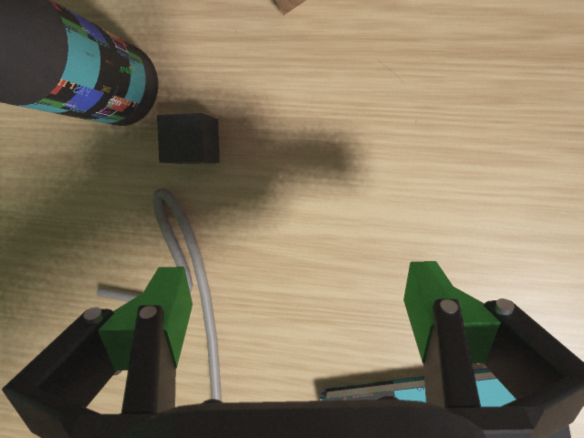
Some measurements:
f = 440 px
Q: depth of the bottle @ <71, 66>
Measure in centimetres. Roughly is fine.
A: 18 centimetres.
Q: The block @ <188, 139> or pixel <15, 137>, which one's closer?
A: The block @ <188, 139>.
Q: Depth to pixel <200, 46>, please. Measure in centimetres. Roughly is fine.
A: 25 centimetres.
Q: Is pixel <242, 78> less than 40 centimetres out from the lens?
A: Yes.
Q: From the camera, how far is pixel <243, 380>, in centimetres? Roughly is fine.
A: 26 centimetres.
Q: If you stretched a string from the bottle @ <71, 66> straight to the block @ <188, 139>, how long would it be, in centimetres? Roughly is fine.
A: 6 centimetres.
